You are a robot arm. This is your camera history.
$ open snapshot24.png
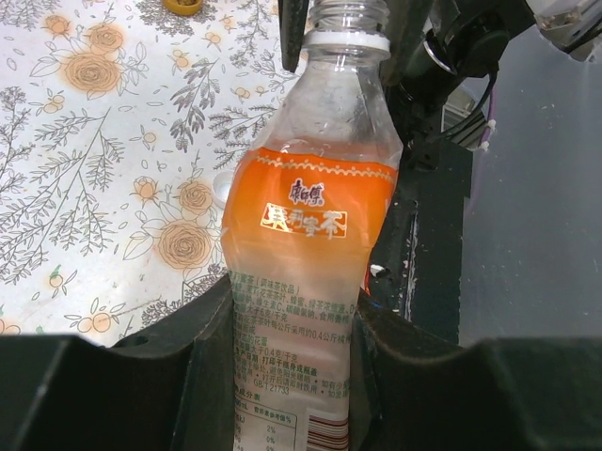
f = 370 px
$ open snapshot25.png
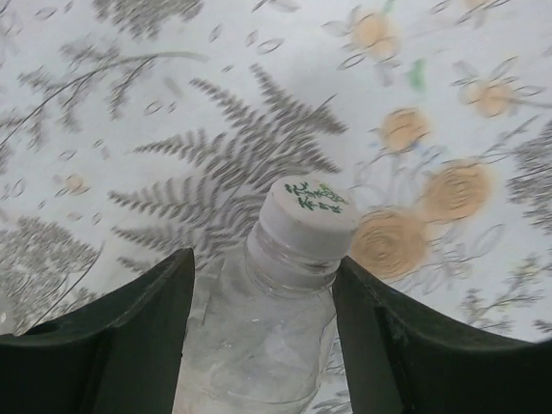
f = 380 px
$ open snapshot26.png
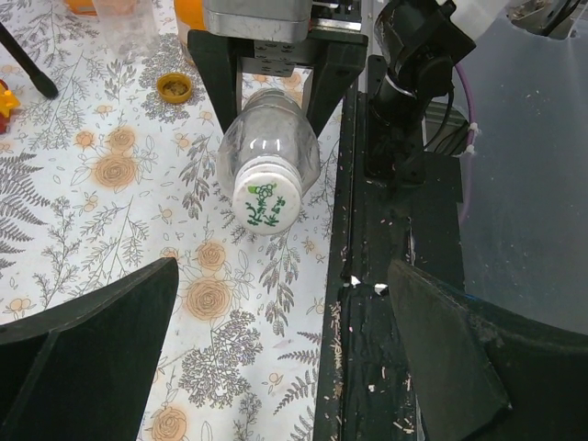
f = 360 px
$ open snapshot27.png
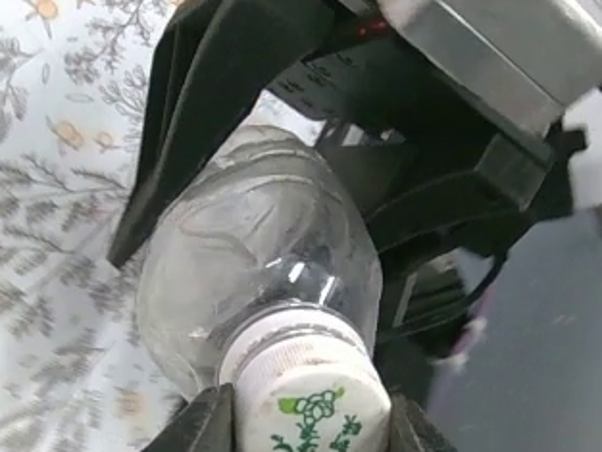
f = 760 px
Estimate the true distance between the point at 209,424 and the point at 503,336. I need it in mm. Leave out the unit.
462
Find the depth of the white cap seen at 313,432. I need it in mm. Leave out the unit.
132
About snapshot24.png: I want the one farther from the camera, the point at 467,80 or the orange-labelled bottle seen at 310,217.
point at 467,80
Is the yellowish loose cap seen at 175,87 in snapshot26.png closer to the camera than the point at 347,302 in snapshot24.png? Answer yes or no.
no
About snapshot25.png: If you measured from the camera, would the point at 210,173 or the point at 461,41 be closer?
point at 461,41
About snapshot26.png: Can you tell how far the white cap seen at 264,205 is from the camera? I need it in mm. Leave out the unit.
153
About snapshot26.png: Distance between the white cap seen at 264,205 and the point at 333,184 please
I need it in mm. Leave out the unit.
257
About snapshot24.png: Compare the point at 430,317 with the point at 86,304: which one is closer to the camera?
point at 86,304
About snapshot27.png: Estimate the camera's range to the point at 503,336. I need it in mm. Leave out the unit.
550
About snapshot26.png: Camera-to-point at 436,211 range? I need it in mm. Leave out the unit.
398
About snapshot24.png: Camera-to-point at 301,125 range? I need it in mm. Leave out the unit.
109
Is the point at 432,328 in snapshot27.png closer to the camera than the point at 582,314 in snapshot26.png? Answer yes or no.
no
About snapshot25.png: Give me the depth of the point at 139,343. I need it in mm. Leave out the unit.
84
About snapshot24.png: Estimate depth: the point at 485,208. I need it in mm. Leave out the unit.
397
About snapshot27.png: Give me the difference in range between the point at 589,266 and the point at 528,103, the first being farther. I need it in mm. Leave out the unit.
539
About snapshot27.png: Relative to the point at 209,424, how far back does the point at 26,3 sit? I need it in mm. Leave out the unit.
259
